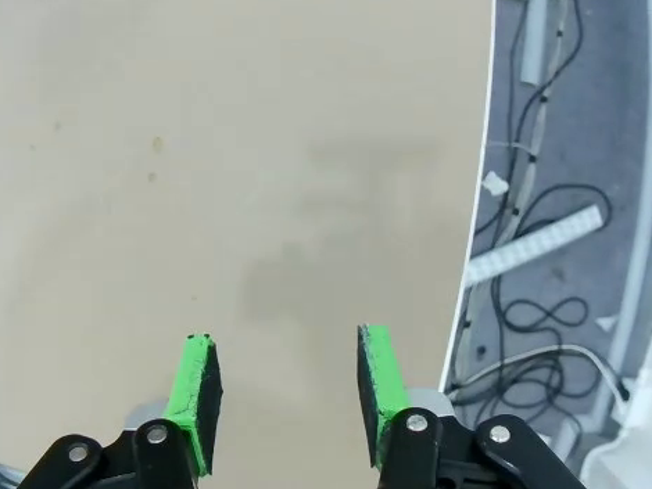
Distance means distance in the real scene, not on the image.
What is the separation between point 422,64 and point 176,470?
0.313 m

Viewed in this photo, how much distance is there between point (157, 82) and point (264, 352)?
0.676ft

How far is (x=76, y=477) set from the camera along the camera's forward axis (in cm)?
8.5

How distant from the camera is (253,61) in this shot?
1.065ft

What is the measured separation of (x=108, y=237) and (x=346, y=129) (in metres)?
0.183

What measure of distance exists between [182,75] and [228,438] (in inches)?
10.65

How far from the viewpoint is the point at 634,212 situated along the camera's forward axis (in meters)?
1.253

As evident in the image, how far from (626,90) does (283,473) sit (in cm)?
136.1

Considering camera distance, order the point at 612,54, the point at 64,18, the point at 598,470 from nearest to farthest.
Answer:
the point at 64,18 < the point at 612,54 < the point at 598,470

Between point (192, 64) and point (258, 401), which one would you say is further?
point (258, 401)

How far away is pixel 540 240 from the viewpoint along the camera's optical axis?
1.252 m

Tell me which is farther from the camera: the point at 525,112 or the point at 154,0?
the point at 525,112

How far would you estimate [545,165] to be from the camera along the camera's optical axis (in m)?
1.224

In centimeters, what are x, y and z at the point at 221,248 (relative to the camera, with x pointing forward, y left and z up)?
(34.1, 7.2, -0.3)

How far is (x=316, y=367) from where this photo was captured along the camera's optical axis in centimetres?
35.9

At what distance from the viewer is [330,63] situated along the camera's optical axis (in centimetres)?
32.8

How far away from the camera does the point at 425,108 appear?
0.338 m

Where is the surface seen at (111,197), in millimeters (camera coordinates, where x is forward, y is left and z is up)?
(330, 150, 34)

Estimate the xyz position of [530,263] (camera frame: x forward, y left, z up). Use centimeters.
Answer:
(125.9, -54.3, -5.0)

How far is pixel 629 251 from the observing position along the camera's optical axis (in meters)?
1.269

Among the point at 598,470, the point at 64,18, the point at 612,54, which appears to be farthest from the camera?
the point at 598,470

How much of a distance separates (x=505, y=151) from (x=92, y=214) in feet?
3.620

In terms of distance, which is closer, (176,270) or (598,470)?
(176,270)
